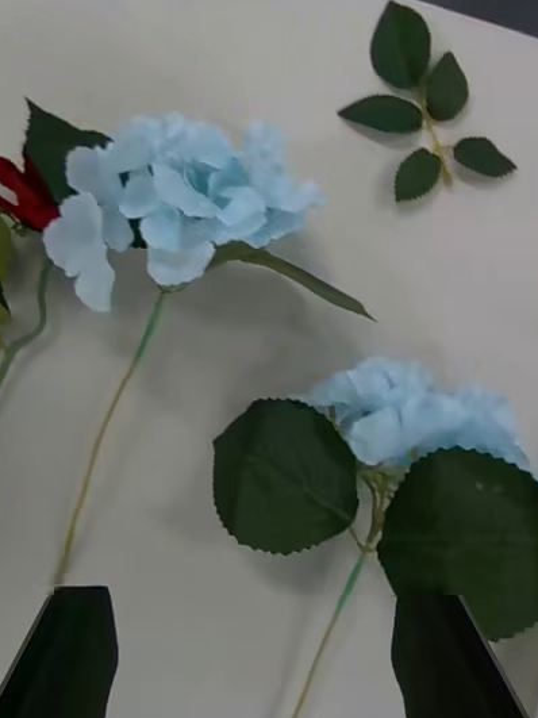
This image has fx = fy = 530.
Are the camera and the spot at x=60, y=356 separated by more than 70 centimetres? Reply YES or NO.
NO
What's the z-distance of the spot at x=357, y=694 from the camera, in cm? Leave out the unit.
33.6
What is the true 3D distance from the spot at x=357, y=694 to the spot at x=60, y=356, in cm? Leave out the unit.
28.9
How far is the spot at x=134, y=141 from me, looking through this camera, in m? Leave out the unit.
0.269
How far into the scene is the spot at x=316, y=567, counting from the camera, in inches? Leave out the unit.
13.6
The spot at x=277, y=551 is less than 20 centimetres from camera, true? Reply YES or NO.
NO
